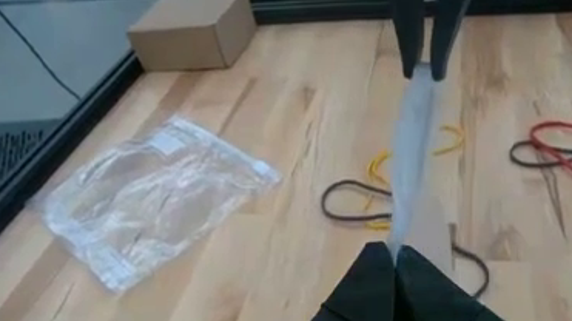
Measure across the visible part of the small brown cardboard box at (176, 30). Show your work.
Physical size ≈ 14.2 cm
Edges: (128, 34), (254, 25)
Size in the image = √((254 − 128)² + (34 − 25)²) = 126 px
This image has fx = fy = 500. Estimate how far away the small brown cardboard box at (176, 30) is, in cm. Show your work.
Distance = focal length × physical size / size in the image = 500 × 14.2 / 126 = 56.3 cm
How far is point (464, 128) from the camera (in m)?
0.423
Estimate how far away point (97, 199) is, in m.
0.416
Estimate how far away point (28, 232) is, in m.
0.399
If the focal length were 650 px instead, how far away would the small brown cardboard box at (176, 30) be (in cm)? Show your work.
Distance = focal length × physical size / size in the image = 650 × 14.2 / 126 = 73.3 cm
